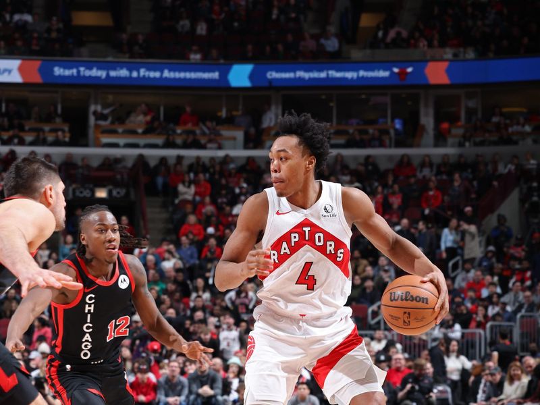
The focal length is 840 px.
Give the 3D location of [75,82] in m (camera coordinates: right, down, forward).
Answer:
(-5.87, -3.61, 25.23)

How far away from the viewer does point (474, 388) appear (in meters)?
13.3

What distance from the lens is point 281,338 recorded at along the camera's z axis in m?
5.68

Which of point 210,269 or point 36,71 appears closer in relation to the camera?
point 210,269

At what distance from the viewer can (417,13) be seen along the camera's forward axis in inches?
1141

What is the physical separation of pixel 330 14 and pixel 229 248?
24234 mm

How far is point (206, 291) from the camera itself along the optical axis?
16.6m

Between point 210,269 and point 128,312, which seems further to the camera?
point 210,269

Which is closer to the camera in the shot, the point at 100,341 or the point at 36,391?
the point at 36,391

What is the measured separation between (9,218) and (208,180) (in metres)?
18.2

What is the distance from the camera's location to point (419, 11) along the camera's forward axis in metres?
29.0

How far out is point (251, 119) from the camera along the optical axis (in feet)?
87.6

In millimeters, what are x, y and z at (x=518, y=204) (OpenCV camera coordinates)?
(6555, 44, 22078)

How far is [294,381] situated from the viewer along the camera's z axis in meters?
5.74

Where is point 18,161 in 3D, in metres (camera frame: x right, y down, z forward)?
(-1.47, -0.24, 4.89)

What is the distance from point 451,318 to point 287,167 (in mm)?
10074

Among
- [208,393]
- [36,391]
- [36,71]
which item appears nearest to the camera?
[36,391]

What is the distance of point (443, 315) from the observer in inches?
224

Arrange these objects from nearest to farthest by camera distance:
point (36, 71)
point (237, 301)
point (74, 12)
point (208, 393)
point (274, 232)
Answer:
point (274, 232)
point (208, 393)
point (237, 301)
point (36, 71)
point (74, 12)

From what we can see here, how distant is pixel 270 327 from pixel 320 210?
88 cm

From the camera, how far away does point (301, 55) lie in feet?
85.4

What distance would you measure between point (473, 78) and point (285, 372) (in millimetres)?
20805

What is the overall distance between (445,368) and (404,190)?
7779 millimetres
